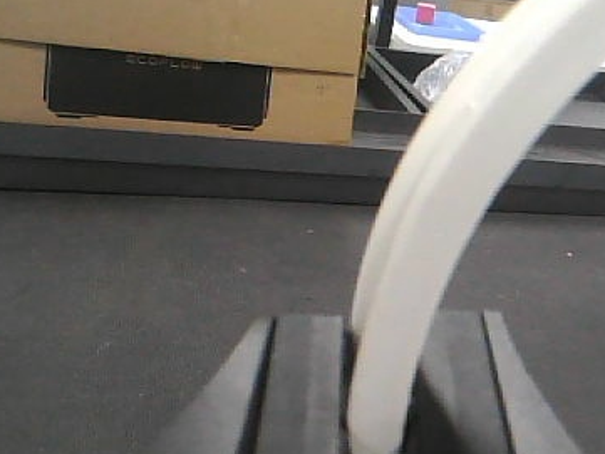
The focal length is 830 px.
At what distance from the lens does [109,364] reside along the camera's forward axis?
0.68 meters

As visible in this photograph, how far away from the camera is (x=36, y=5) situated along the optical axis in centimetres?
86.5

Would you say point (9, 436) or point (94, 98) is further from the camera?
point (94, 98)

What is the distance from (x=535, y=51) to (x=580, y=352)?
2.487ft

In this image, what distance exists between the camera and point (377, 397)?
0.303 feet

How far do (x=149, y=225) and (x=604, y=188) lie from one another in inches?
23.25

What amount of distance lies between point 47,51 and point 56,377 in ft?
1.26

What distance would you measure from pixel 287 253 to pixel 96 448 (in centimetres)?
33.1

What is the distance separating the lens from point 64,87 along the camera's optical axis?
0.90 metres

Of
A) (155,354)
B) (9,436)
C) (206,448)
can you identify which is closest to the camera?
(206,448)

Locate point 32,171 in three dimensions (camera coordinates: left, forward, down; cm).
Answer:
(29.0, 91.7, -6.1)

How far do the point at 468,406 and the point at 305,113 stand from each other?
0.90 m

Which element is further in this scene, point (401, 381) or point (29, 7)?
point (29, 7)

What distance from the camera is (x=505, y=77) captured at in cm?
8.3

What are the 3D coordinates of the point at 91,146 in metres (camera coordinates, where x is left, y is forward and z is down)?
(0.229, 0.916, -0.088)

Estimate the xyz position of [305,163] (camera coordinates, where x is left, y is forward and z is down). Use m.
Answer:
(-0.004, 0.978, -0.075)

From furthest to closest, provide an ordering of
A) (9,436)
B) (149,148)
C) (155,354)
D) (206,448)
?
(149,148) > (155,354) > (9,436) > (206,448)

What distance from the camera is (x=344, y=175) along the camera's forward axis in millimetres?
996

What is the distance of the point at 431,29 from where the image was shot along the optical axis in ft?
7.30

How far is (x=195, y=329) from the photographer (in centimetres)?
73.9

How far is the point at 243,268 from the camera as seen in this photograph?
0.84 meters

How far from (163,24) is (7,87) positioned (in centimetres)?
17.5

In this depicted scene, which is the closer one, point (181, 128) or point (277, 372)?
point (277, 372)
